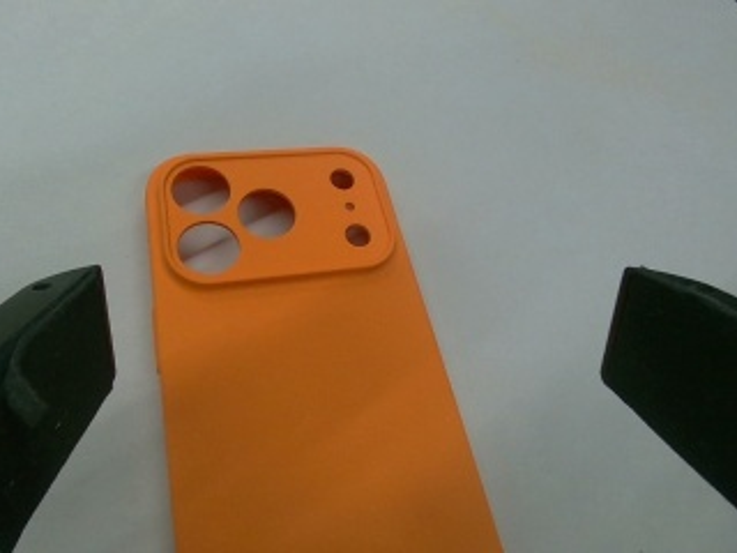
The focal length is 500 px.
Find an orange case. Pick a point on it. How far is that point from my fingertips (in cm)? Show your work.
Where the fingertips would meet: pixel (348, 285), depth ≈ 11.2 cm
Orange case: pixel (323, 459), depth ≈ 12.3 cm
Ahead = object depth − fingertip depth = 12.3 − 11.2 = 1.1 cm
Right of the fingertips ≈ -0.5 cm
Down from the fingertips ≈ 4.3 cm
Straight-line distance = √(ahead² + right² + down²) = √(1.1² + (-0.5)² + 4.3²) = 4.5 cm
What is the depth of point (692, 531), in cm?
13.9
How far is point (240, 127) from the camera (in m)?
0.18
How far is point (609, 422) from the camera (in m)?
0.15
